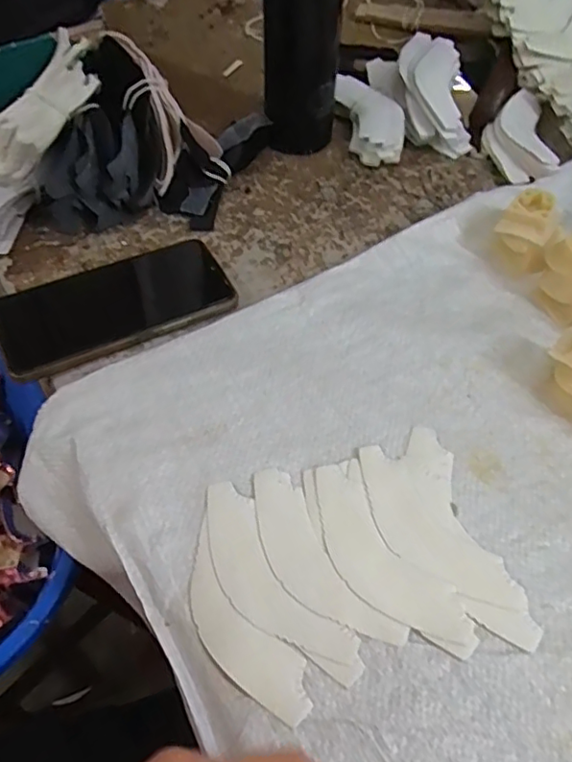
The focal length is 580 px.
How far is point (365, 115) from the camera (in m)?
0.53
